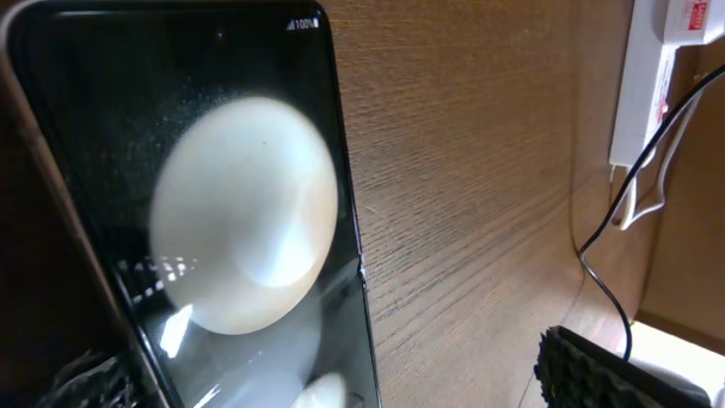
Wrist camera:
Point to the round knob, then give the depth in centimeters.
Not visible.

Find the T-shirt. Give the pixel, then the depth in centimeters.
Not in the image.

